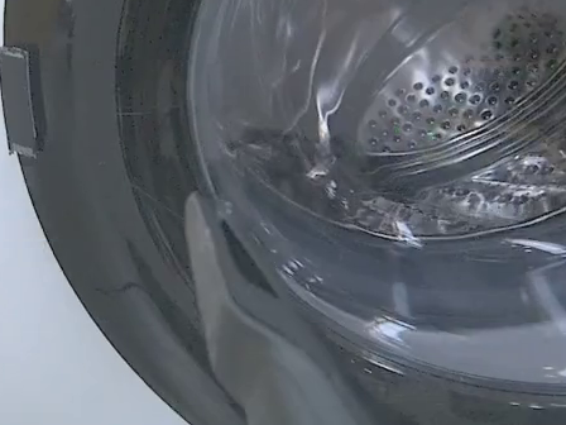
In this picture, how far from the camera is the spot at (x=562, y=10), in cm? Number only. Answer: 37.8
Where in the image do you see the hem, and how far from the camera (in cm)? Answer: not visible
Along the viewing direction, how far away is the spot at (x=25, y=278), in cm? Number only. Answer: 40.2
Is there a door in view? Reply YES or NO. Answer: YES
